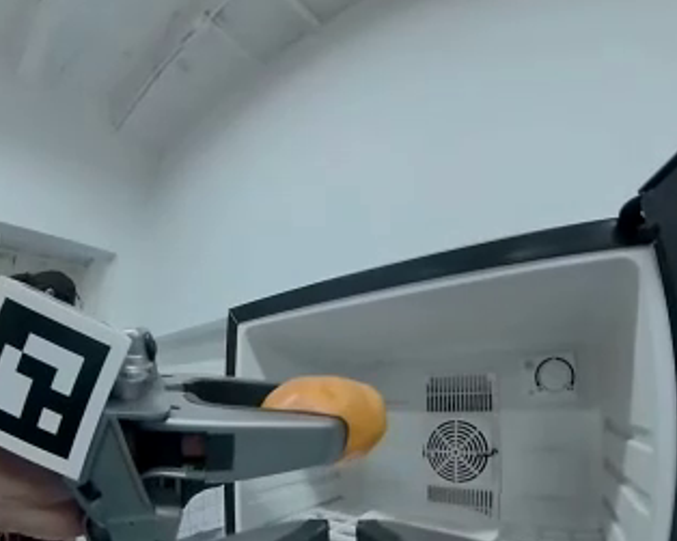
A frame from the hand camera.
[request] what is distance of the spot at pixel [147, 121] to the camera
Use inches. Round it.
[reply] Approx. 99 in.
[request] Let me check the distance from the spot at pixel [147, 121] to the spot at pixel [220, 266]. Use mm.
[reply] Approx. 1832 mm.
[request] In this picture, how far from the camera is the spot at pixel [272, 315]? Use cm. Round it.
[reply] Approx. 34 cm.
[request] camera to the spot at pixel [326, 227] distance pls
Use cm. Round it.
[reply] Approx. 123 cm.
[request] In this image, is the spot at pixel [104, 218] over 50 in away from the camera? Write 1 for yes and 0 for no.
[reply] 1
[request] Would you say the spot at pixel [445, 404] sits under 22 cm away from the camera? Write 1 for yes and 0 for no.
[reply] 0
